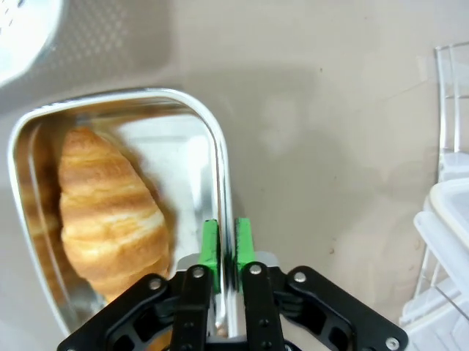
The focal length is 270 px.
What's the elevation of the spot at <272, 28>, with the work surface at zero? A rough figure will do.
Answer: 0 in
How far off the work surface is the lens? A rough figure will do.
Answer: 6 in
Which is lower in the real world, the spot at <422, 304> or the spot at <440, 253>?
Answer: the spot at <422, 304>
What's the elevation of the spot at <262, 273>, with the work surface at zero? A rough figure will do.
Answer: 3 in
